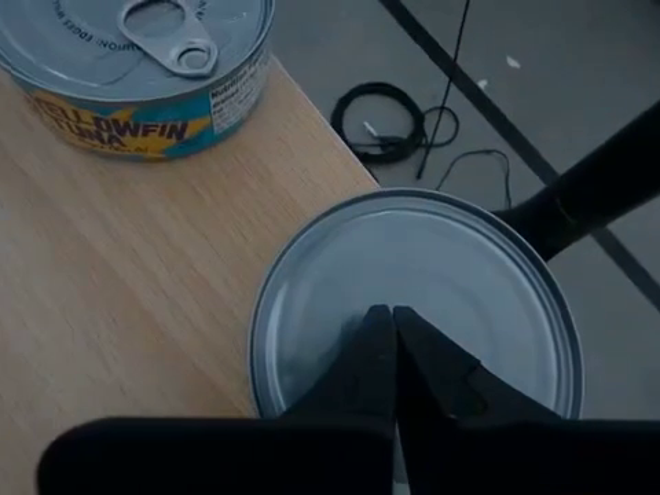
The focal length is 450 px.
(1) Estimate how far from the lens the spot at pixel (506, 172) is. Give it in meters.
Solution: around 1.219 m
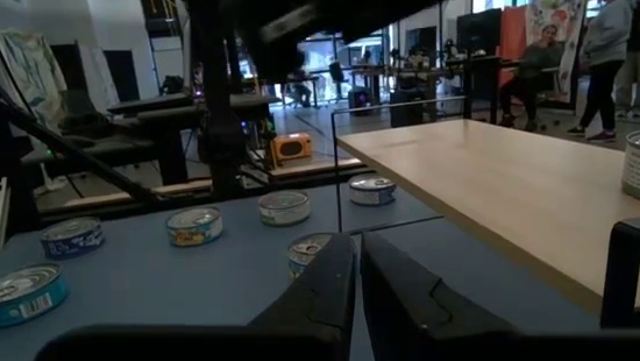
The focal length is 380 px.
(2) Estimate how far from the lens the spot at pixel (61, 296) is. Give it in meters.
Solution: around 0.442 m
